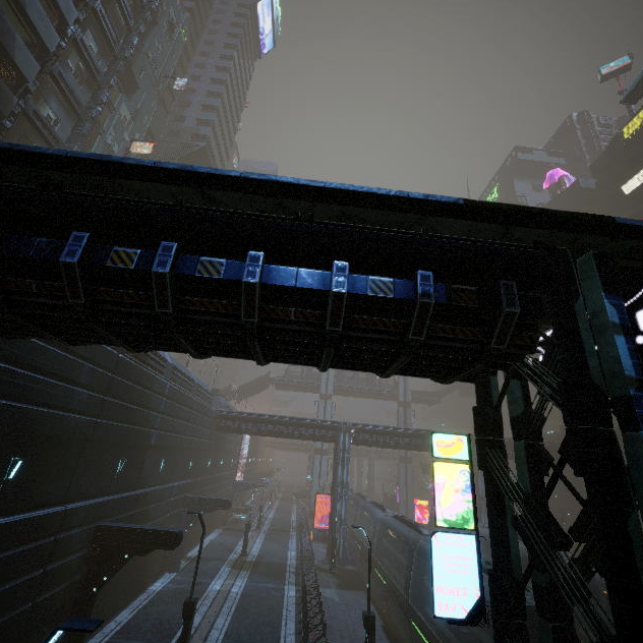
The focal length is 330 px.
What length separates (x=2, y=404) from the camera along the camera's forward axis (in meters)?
9.15

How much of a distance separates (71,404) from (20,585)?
18.5 ft

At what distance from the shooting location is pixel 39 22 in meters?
19.3

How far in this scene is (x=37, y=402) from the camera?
1038 centimetres

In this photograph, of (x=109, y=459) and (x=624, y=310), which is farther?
(x=109, y=459)

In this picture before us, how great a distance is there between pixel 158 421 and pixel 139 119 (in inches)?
1334

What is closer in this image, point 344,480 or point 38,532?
point 38,532

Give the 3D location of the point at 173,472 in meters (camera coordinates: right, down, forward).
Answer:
(-10.47, 10.68, 23.10)

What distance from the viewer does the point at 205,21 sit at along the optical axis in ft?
174

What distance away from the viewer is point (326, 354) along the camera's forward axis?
19.1ft

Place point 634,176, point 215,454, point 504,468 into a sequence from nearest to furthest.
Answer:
1. point 504,468
2. point 215,454
3. point 634,176

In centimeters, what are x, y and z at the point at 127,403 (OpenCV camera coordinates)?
(-953, 403, 1606)

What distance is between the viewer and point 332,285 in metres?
4.92

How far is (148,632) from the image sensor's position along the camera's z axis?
15835mm

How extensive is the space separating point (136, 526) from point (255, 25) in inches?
3106

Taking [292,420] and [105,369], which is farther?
[292,420]

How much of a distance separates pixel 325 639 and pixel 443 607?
44.6ft

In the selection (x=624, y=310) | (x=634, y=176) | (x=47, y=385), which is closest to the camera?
(x=624, y=310)

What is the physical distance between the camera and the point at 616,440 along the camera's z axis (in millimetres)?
4403

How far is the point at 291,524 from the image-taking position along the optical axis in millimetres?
44638

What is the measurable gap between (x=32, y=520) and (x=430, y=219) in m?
14.9

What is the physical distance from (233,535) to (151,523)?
19.5 m

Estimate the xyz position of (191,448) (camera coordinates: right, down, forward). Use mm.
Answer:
(-10277, 10030, 25863)
